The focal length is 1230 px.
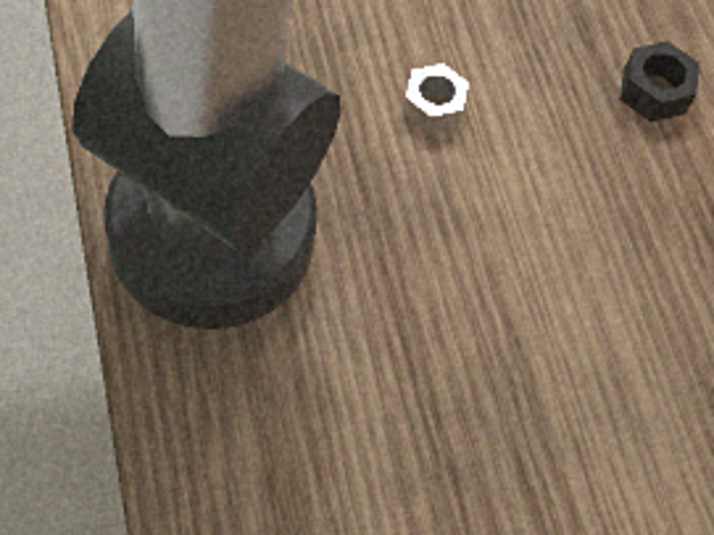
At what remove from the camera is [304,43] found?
27.90 inches

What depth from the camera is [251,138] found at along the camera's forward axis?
1.644 ft

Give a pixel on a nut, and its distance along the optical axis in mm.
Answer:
(441, 85), 694 mm

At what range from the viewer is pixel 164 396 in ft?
1.98

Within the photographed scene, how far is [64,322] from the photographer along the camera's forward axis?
1.45 meters

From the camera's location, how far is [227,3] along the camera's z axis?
1.437 feet

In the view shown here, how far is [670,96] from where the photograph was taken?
2.259 feet
